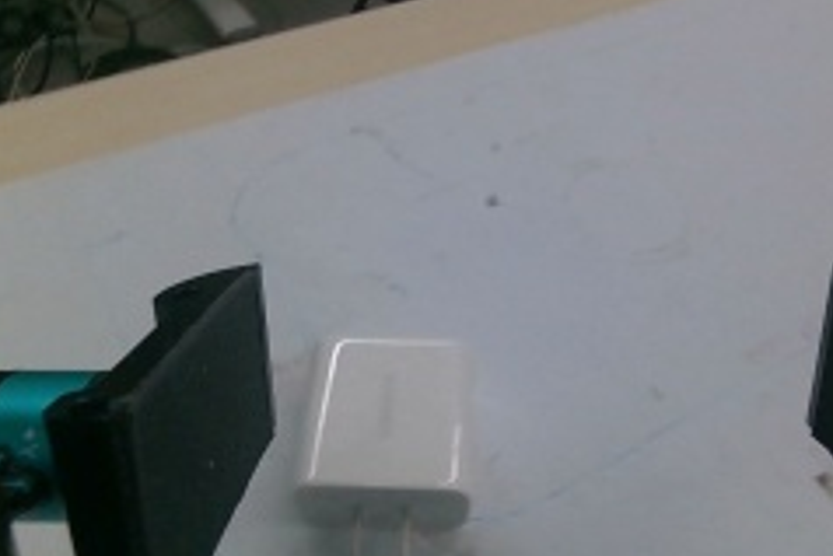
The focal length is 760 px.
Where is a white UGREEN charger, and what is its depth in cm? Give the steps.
Pixel: (386, 456)
Opposite edges: (383, 340), (383, 529)
Size in pixels = 529 - 340 = 189 px
True size ~ 5.3 cm
Depth = focal length * true size / size in pixels = 760 * 5.3 / 189 = 21.3 cm
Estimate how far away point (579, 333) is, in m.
0.264
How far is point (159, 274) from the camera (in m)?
0.265
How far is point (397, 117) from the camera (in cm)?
33.1
